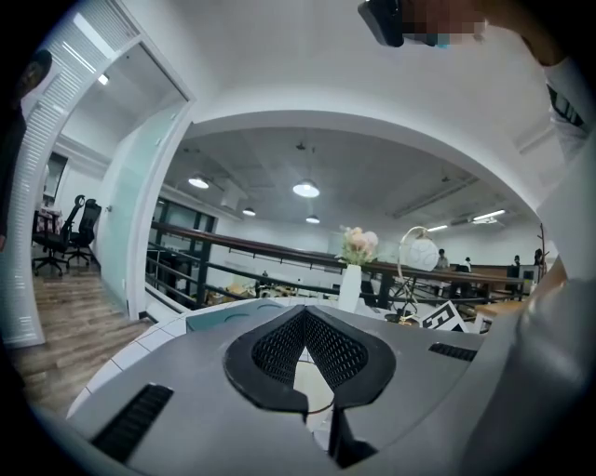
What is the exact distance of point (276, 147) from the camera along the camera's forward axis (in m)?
2.827

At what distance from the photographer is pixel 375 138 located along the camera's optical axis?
2123 millimetres

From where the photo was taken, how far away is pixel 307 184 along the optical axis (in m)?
2.418

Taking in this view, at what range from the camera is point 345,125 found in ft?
3.280

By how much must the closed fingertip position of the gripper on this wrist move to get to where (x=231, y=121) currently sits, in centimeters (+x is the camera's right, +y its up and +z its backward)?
(-70.7, 122.4, -96.7)

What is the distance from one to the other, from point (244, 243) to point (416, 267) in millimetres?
947

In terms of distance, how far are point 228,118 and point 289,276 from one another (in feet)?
19.551

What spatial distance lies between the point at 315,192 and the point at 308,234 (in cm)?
371.7

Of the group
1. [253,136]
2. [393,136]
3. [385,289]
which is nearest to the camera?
[385,289]

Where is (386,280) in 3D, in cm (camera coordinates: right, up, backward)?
(54.7, -27.4, -81.6)

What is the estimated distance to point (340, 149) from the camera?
262.3 cm

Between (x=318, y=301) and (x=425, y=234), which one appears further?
(x=318, y=301)

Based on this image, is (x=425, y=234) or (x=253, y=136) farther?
(x=253, y=136)

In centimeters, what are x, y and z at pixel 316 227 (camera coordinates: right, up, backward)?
(65.5, 49.6, -627.5)

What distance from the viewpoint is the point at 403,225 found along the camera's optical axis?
551.3 centimetres

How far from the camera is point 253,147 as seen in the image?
288.4 cm

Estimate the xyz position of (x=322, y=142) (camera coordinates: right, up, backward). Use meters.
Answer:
(0.428, 1.951, -2.528)

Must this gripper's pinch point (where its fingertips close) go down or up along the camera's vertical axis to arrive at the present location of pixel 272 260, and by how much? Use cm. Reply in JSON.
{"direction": "down", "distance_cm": 97.0}

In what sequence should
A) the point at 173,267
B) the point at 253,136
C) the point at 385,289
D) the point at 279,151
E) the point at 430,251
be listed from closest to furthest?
the point at 430,251, the point at 385,289, the point at 253,136, the point at 279,151, the point at 173,267

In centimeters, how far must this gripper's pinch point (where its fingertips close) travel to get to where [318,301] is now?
57.3

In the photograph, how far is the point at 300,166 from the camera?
11.406ft

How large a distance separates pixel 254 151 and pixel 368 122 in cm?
292.4

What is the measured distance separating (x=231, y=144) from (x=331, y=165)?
2.490 meters

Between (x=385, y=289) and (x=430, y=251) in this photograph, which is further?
(x=385, y=289)

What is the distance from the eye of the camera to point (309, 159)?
3.119 metres

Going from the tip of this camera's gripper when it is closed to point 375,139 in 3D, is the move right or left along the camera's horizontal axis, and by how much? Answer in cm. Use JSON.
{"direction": "right", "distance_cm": 138.4}

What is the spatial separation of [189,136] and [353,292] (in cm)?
228.5
